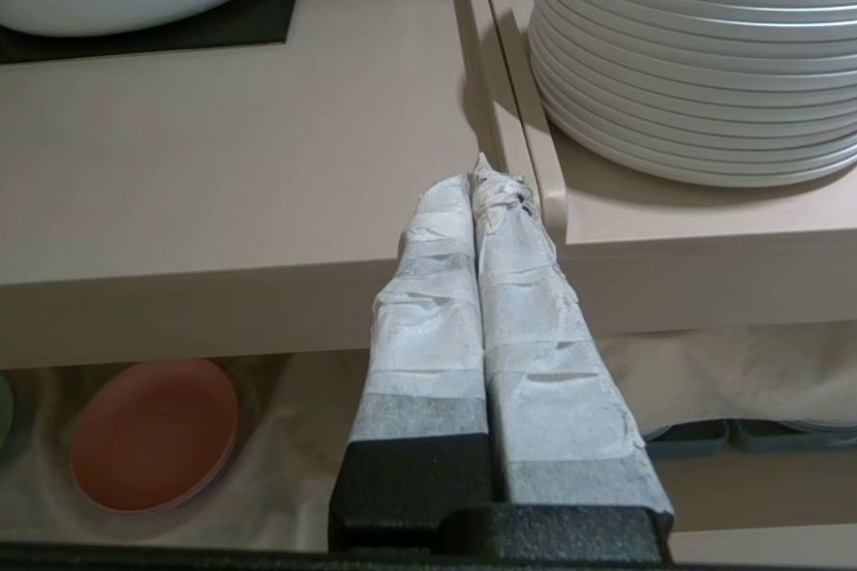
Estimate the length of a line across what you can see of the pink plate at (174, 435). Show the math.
True size ≈ 18.6 cm
Endpoints: (72, 443), (235, 431)
Size in the image = √((235 - 72)² + (443 - 431)²) = 163 px
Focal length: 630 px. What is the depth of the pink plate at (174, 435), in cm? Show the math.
Depth = focal length · true size / size in the image = 630 · 18.6 / 163 = 71.9 cm
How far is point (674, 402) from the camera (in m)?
0.64
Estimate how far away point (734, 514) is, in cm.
67.4
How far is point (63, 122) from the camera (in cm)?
46.5
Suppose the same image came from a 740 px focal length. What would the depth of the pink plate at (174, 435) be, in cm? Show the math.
Depth = focal length · true size / size in the image = 740 · 18.6 / 163 = 84.4 cm
